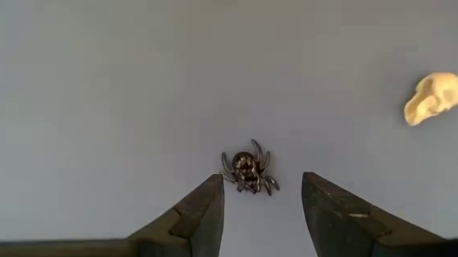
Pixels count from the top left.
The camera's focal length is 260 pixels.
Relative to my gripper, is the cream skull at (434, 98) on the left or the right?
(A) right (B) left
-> (A) right
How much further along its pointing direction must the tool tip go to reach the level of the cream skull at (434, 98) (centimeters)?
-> 1.5 cm.
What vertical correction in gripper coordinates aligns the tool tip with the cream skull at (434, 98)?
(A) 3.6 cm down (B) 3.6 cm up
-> (B) 3.6 cm up
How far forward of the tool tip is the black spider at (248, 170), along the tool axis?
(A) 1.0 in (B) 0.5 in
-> (A) 1.0 in
